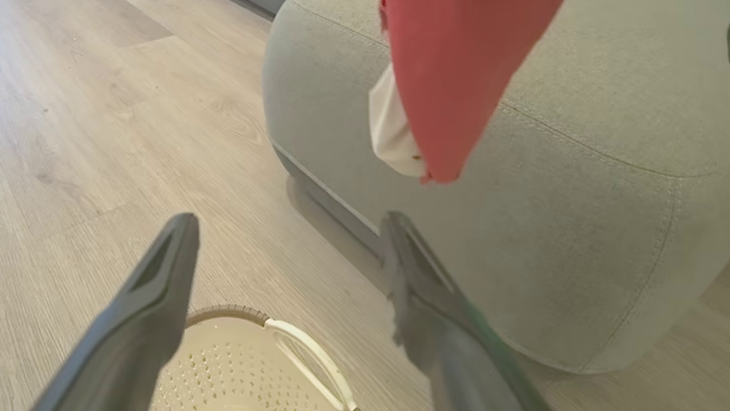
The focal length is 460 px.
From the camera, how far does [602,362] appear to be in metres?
0.465

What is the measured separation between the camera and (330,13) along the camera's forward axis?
1.761 feet

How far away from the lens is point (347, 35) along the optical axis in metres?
0.513

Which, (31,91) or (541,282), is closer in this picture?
(541,282)

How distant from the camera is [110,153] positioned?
825 mm

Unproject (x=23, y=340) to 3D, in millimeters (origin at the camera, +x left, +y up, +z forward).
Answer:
(433, -175, 542)

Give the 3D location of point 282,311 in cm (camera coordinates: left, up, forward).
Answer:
(11.3, -14.3, 62.6)

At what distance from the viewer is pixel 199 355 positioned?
463 millimetres

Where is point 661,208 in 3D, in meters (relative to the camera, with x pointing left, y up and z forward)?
(-0.218, -0.002, 0.370)

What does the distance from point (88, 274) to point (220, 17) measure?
3.239 feet

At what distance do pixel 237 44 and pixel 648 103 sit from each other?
1057 mm

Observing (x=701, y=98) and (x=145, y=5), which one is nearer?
(x=701, y=98)

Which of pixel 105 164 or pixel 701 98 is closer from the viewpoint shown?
pixel 701 98

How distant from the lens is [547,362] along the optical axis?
48.3 cm

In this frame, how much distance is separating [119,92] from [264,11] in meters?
0.611

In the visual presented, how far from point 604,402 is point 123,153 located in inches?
33.24

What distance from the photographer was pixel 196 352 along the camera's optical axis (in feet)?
1.497

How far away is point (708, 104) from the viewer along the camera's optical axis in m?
0.405

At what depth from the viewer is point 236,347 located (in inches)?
18.63

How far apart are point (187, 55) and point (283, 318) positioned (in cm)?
82.6

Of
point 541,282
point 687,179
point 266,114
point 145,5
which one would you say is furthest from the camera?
point 145,5

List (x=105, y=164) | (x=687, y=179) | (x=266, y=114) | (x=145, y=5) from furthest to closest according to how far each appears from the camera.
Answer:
1. (x=145, y=5)
2. (x=105, y=164)
3. (x=266, y=114)
4. (x=687, y=179)

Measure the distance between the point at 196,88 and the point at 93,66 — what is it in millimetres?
296
